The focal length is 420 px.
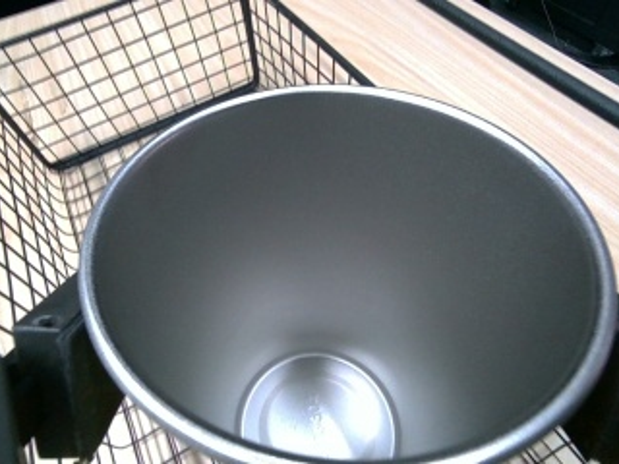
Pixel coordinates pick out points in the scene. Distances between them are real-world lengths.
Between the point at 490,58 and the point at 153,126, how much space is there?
22.8 cm

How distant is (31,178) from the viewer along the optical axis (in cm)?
24.6

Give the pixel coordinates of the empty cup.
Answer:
(345, 261)

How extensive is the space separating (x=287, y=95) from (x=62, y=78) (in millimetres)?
297

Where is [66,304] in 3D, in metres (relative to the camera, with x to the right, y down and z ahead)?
(-0.040, 0.012, 0.066)

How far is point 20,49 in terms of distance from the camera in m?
0.33

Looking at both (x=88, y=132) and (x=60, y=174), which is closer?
(x=60, y=174)

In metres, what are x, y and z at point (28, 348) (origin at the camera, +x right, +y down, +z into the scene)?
(-0.042, 0.017, 0.059)

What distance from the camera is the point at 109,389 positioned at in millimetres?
74

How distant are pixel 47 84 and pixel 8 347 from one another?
0.21 meters

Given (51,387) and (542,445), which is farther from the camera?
(542,445)

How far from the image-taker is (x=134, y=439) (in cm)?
16.1

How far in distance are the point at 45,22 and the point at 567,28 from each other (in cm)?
150.2

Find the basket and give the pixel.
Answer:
(113, 78)

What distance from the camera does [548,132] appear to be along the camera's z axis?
24.8 centimetres

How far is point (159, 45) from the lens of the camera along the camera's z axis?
0.32 meters

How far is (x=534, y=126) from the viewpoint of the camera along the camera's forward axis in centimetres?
25.1

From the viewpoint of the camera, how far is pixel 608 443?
0.227 ft

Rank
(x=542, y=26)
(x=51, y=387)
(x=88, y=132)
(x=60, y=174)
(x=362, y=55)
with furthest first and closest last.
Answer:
(x=542, y=26) → (x=362, y=55) → (x=88, y=132) → (x=60, y=174) → (x=51, y=387)
